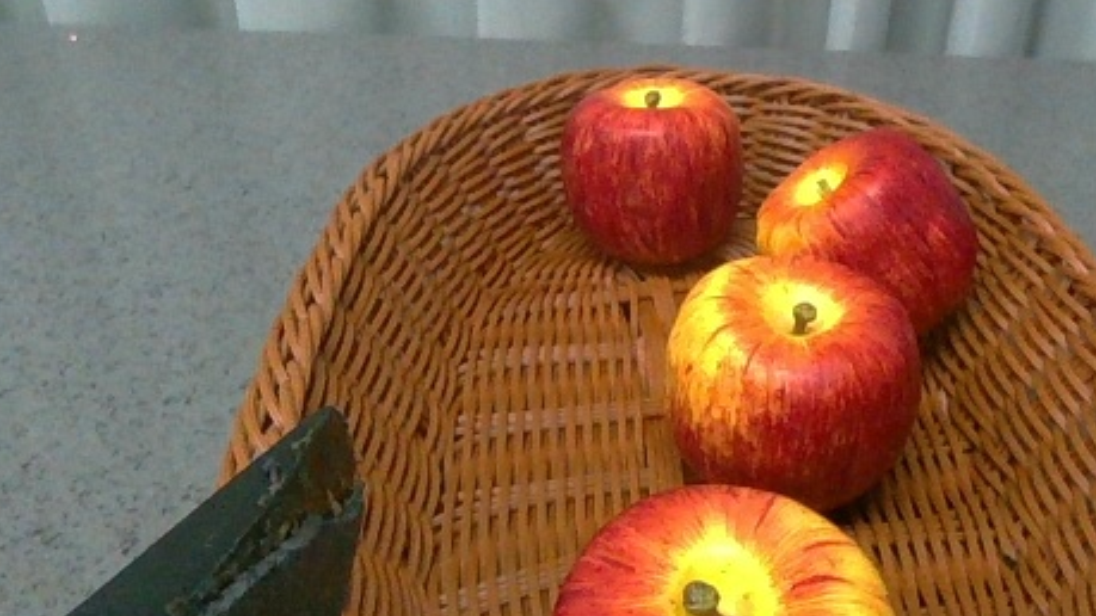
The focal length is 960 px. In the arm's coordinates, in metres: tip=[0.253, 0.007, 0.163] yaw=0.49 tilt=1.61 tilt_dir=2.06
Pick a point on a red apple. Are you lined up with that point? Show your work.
Red apple: at (653, 161)
Going straight down, the gripper lands: below the image
Gap right in the image ≈ -0.003 m
Gap up in the image ≈ 0.230 m
Image right, in the arm's axes = (cos(yaw), sin(yaw)) = (cos(0.49), sin(0.49)) = (0.882, 0.471)
Image up, in the arm's axes = (-sin(yaw), cos(yaw)) = (-0.471, 0.882)
Move = gap right * image right + gap up * image up = -0.003 * (0.882, 0.471) + 0.230 * (-0.471, 0.882) = (-0.111, 0.201) m
Goal = tip + move = (0.253, 0.007) + (-0.111, 0.201) = (0.142, 0.208) m
Length of the move = sqrt((-0.111)^2 + 0.201^2) = 0.230 m
Lined up (within 0.02 m)? 0.230 >= 0.02, so no
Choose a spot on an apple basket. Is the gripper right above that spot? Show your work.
Apple basket: at (488, 356)
Going straight down, the gripper lands: below the image
Gap right in the image ≈ -0.059 m
Gap up in the image ≈ 0.193 m
Image right, in the arm's axes = (cos(yaw), sin(yaw)) = (cos(0.49), sin(0.49)) = (0.882, 0.471)
Image up, in the arm's axes = (-sin(yaw), cos(yaw)) = (-0.471, 0.882)
Move = gap right * image right + gap up * image up = -0.059 * (0.882, 0.471) + 0.193 * (-0.471, 0.882) = (-0.143, 0.142) m
Goal = tip + move = (0.253, 0.007) + (-0.143, 0.142) = (0.110, 0.149) m
Length of the move = sqrt((-0.143)^2 + 0.142^2) = 0.202 m
Lined up (within 0.02 m)? 0.202 >= 0.02, so no
